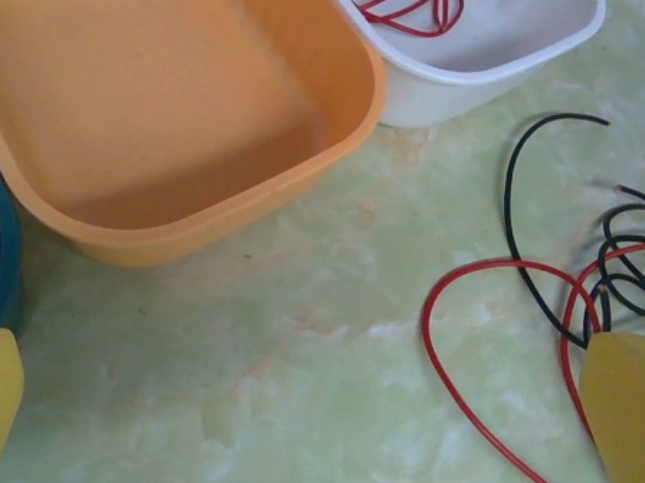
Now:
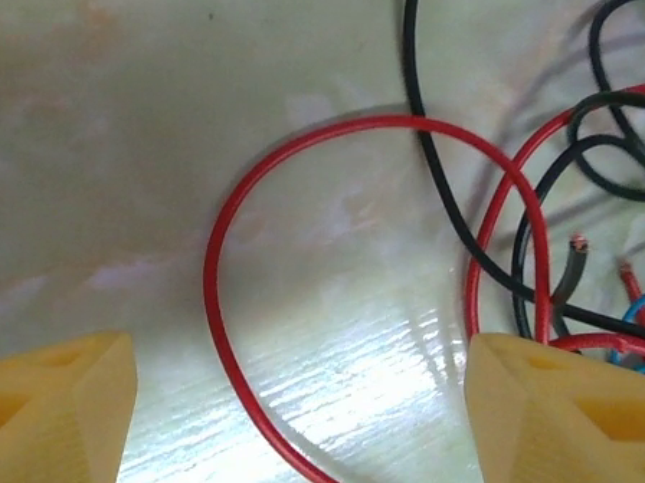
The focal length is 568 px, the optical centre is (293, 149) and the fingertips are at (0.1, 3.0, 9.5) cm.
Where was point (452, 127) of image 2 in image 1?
[540, 264]
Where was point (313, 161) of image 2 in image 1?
[468, 282]
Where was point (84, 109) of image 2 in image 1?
[362, 251]
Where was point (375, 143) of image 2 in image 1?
[498, 275]
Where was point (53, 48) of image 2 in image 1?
[349, 224]
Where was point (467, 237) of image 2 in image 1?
[556, 323]
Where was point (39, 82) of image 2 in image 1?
[343, 238]
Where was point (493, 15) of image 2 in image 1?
[549, 216]
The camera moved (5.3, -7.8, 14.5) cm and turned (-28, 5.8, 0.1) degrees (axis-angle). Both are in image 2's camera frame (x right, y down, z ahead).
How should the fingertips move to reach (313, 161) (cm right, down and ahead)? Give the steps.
Same point in image 1: (468, 282)
Lens distortion: small
With the camera's turn undone = (468, 282) rotated by (28, -5.8, -0.1) degrees = (407, -2)
Parallax in y = -2 - 161 = -163 px
Pixels from centre = -2 - 149 = -151 px
Depth = (focal length × move down - pixels from centre × move ahead) / parallax = (568 × (-7.8) - (-151) × 14.5) / (-163) = (-4430.4 - (-2189.5)) / (-163) = -2240.9 / (-163) = 13.7 cm
Right of the camera = (x - centre x) × depth / focal length = (313 - 293) × 13.7 / 568 = 0.5 cm
Down from the camera = (y - centre y) × depth / focal length = (161 - 149) × 13.7 / 568 = 0.3 cm
Offset = (right, down, depth) - fingertips = (0.5, 0.3, 13.7) - (0.1, 3.0, 9.5) = (0.4, -2.7, 4.2) cm
Is that point where the fingertips would close? no
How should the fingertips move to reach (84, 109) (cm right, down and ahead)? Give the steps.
Same point in image 1: (362, 251)
Lens distortion: small
With the camera's turn undone = (362, 251) rotated by (28, -5.8, -0.1) degrees = (304, -34)
Parallax in x = 304 - 84 = 220 px
Pixels from centre = 304 - 293 = 11 px
Depth = (focal length × move right - pixels from centre × move ahead) / parallax = (568 × 5.3 - 11 × 14.5) / 220 = (3010.4 - 159.5) / 220 = 2850.9 / 220 = 13.0 cm
Right of the camera = (x - centre x) × depth / focal length = (84 - 293) × 13.0 / 568 = -4.8 cm
Down from the camera = (y - centre y) × depth / focal length = (109 - 149) × 13.0 / 568 = -0.9 cm
Offset = (right, down, depth) - fingertips = (-4.8, -0.9, 13.0) - (0.1, 3.0, 9.5) = (-4.9, -3.9, 3.5) cm
Is that point where the fingertips would close? no
